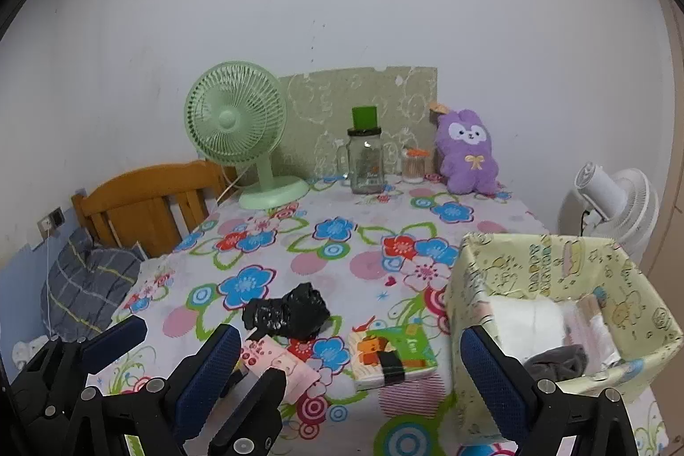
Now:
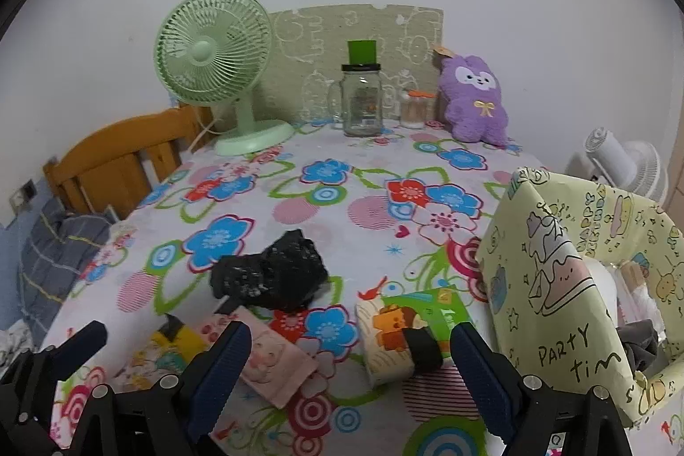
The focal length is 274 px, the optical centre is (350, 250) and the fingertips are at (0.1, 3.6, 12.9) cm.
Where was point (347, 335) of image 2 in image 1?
[342, 357]
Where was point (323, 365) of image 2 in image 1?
[323, 376]
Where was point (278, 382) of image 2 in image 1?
[291, 387]
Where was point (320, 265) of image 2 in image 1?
[324, 308]
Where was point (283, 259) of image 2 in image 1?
[297, 302]
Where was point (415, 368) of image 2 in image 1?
[385, 379]
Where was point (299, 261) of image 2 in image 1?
[309, 305]
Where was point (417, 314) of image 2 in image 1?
[389, 342]
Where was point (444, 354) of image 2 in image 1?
[406, 370]
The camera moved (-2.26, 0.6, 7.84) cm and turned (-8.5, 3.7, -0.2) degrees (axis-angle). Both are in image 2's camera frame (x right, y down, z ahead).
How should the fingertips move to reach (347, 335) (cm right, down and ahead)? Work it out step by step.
Same point in image 1: (342, 357)
Lens distortion: small
Without the rotation = (342, 357) rotated by (8.5, -3.7, 0.2) degrees = (325, 313)
Parallax in x = 325 - 347 = -22 px
Pixels from centre = 325 - 350 = -25 px
Depth = (focal length * move right - pixels from centre * move ahead) / parallax = (274 * (-2.26) - (-25) * 7.84) / (-22) = (-619.24 - (-196)) / (-22) = -423.24 / (-22) = 19.2 cm
Right of the camera ≈ -0.2 cm
Down from the camera ≈ 6.2 cm
From the fingertips = (right, down, depth) - fingertips = (-0.2, 6.2, 19.2) - (0.1, 3.6, 12.9) = (-0.3, 2.6, 6.3) cm
Between the fingers? no
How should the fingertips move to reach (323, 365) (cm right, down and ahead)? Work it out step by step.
Same point in image 1: (323, 376)
Lens distortion: too large to triangulate
Estimated depth ≈ 16.7 cm
Right of the camera ≈ -1.8 cm
Down from the camera ≈ 7.5 cm
From the fingertips = (right, down, depth) - fingertips = (-1.8, 7.5, 16.7) - (0.1, 3.6, 12.9) = (-1.9, 3.9, 3.8) cm
Between the fingers? no
